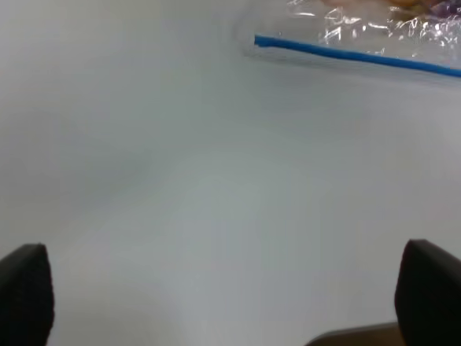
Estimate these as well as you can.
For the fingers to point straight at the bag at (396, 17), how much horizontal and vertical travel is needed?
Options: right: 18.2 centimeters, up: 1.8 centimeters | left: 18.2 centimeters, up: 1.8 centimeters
right: 18.2 centimeters, up: 1.8 centimeters

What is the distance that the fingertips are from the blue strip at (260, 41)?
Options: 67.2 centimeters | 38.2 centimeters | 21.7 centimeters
38.2 centimeters

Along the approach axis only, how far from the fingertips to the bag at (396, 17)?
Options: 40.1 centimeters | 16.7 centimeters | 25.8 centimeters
40.1 centimeters

